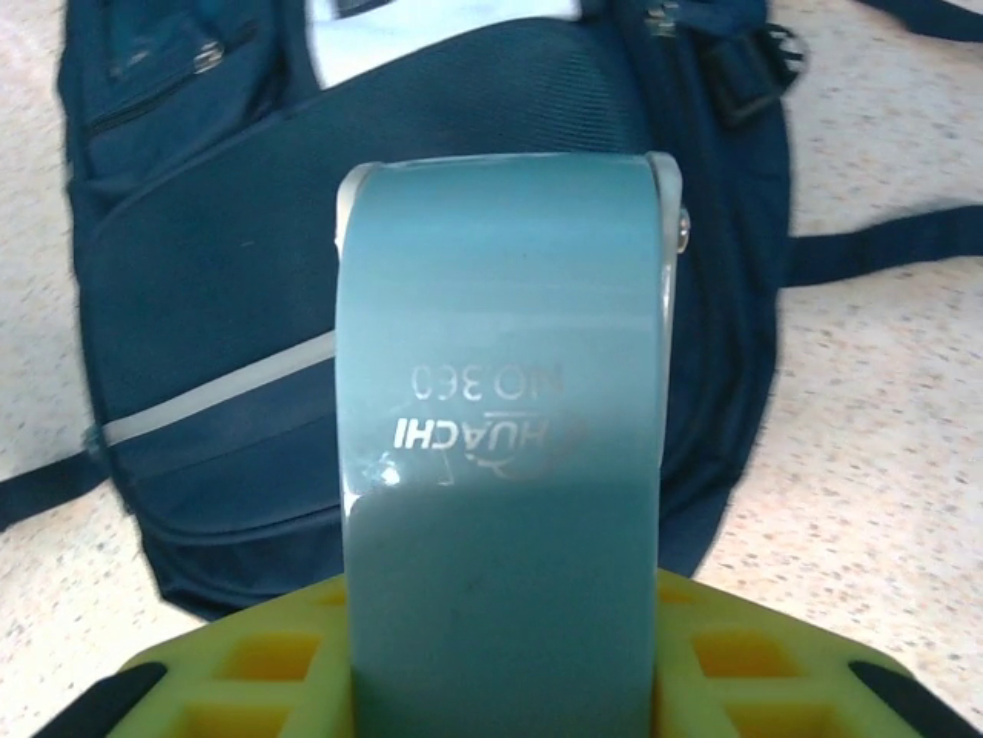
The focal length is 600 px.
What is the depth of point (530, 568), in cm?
6.3
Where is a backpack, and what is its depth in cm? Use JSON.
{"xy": [220, 116], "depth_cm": 26.7}
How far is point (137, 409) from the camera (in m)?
0.244
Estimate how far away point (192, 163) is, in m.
0.260
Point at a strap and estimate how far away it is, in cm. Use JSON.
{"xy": [943, 234], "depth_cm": 26.7}
